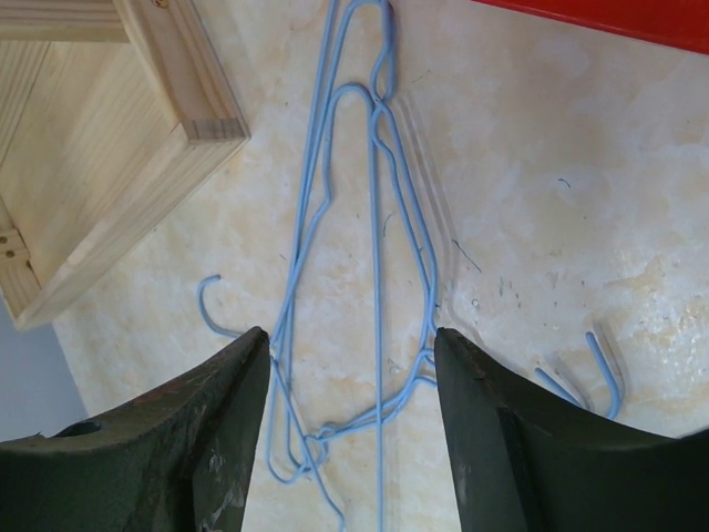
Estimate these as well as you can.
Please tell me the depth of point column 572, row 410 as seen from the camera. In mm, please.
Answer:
84
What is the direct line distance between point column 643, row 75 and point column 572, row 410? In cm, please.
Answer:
17.1
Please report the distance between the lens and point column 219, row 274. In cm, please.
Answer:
42.4
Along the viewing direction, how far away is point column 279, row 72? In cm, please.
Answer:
31.8
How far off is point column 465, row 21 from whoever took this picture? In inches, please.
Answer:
9.2
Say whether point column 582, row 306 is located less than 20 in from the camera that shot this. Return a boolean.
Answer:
true
